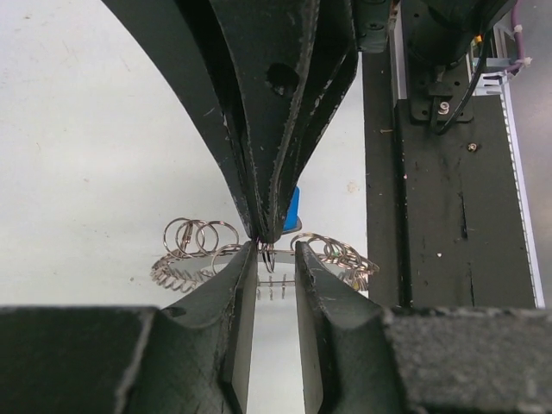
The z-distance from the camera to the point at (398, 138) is 39.2 centimeters.
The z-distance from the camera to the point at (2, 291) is 35.9 centimeters.
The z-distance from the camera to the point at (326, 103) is 13.0 centimeters.
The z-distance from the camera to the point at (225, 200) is 37.6 centimeters.
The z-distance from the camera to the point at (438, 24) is 35.3 centimeters.
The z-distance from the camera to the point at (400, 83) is 40.8 centimeters.
